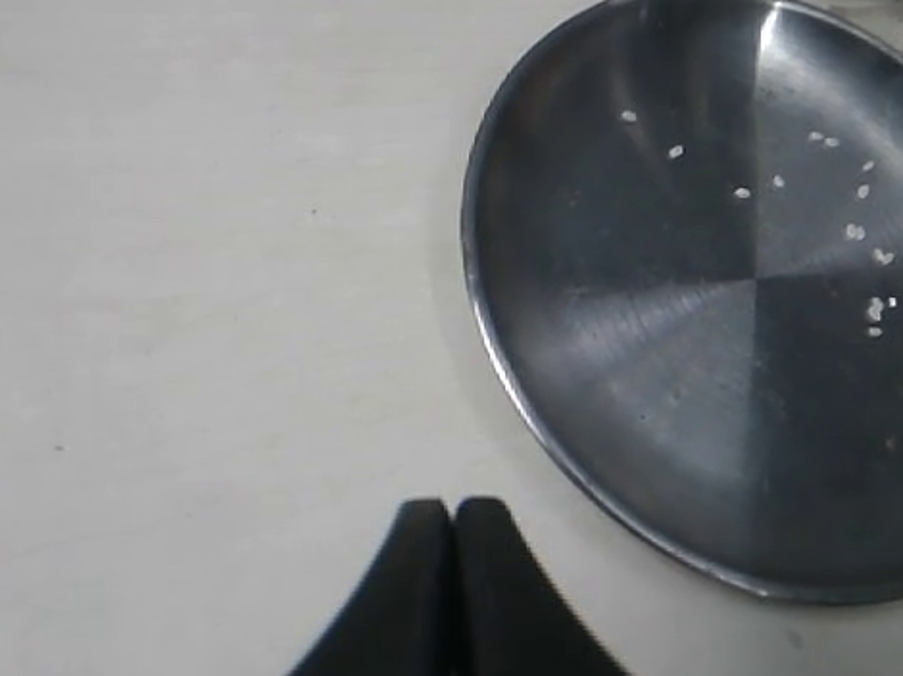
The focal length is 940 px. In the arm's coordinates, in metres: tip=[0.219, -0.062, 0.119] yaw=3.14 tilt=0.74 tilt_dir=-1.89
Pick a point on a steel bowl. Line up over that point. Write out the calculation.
Steel bowl: at (761, 277)
Spot straight below the gripper: (306, 612)
Error right in the picture ≈ 0.143 m
Error up in the picture ≈ 0.105 m
Picture right, in the arm's axes = (cos(yaw), sin(yaw)) = (cos(3.14), sin(3.14)) = (-1.000, 0.002)
Picture up, in the arm's axes = (-sin(yaw), cos(yaw)) = (-0.002, -1.000)
Move = error right · picture right + error up · picture up = 0.143 · (-1.000, 0.002) + 0.105 · (-0.002, -1.000) = (-0.143, -0.105) m
Goal = tip + move = (0.219, -0.062) + (-0.143, -0.105) = (0.076, -0.167) m
Length of the move = √((-0.143)² + (-0.105)²) = 0.177 m
Already lined up (within 0.02 m)? 0.177 ≥ 0.02, so no
